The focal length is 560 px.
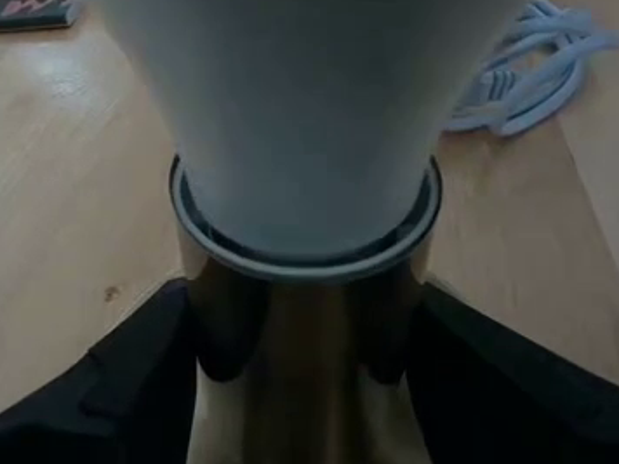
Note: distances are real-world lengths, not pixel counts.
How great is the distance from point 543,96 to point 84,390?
21.6 cm

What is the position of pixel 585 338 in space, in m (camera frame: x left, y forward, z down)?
(-0.073, 0.161, 0.028)

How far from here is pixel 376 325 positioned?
0.275ft

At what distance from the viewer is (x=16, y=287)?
6.60 inches

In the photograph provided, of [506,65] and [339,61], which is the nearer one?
[339,61]

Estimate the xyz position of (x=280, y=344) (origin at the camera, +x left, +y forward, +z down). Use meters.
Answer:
(0.004, 0.082, 0.016)

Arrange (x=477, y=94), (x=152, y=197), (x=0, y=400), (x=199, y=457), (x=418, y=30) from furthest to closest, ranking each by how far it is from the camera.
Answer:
(x=477, y=94)
(x=152, y=197)
(x=0, y=400)
(x=199, y=457)
(x=418, y=30)

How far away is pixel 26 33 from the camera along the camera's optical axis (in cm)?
28.9

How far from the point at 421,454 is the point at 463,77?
0.089 m

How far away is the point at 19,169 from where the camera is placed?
20.7 centimetres

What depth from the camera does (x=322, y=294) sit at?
0.241 ft

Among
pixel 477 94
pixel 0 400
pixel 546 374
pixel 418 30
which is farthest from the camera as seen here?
pixel 477 94

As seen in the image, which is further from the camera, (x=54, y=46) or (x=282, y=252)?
(x=54, y=46)

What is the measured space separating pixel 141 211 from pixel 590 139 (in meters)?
0.169

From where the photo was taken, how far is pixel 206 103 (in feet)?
0.184

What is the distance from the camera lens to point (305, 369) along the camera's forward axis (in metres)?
0.086

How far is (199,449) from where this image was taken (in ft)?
0.388

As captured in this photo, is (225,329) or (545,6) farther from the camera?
(545,6)

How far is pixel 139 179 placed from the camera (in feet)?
0.667

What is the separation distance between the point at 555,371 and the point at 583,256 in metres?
0.120

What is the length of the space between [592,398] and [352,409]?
0.040 metres

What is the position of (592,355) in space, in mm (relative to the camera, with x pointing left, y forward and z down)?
(-73, 158, 32)

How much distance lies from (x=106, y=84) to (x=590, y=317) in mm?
214
